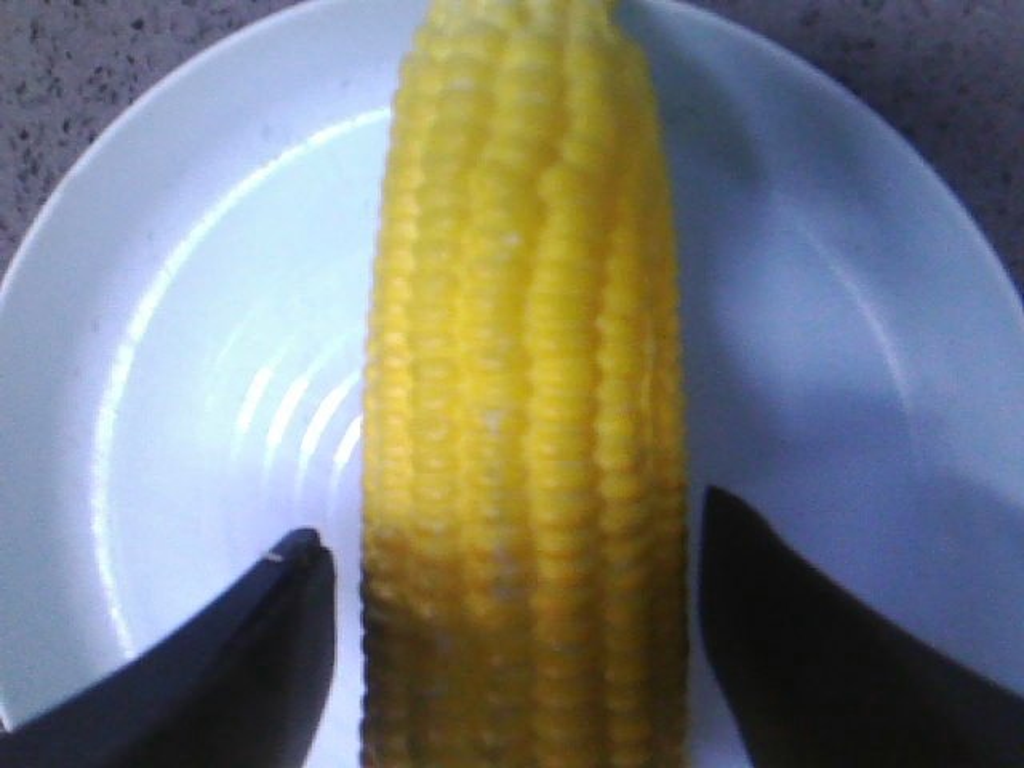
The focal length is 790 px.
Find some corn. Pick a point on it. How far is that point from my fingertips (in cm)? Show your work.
Where the fingertips would meet: at (527, 581), depth ~ 11.7 cm
Corn: at (524, 527), depth ~ 9.4 cm
Forward = object depth - fingertip depth = 9.4 - 11.7 = -2.3 cm
Right of the fingertips ~ -0.1 cm
Down from the fingertips ~ -1.3 cm
Total distance = sqrt(forward**2 + right**2 + down**2) = sqrt((-2.3)**2 + (-0.1)**2 + (-1.3)**2) = 2.6 cm
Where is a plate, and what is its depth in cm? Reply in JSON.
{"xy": [183, 303], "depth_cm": 15.0}
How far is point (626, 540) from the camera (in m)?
0.096
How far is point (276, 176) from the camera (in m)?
0.144
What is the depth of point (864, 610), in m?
0.091
